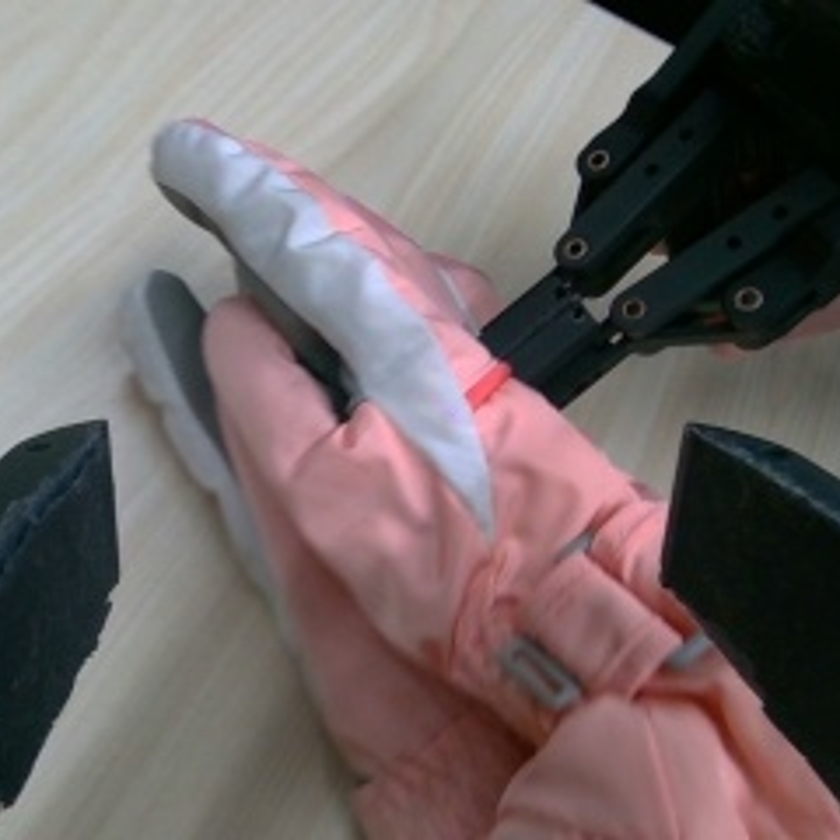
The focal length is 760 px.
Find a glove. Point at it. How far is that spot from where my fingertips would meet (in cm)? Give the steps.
Where the fingertips would meet: pixel (390, 470), depth ≈ 11.4 cm
Glove: pixel (533, 712), depth ≈ 14.4 cm
Ahead = object depth − fingertip depth = 14.4 − 11.4 = 3.0 cm
Right of the fingertips ≈ 3.0 cm
Down from the fingertips ≈ 4.8 cm
Straight-line distance = √(ahead² + right² + down²) = √(3.0² + 3.0² + 4.8²) = 6.4 cm
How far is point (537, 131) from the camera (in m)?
0.324
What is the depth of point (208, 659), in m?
0.188
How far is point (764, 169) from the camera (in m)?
0.174
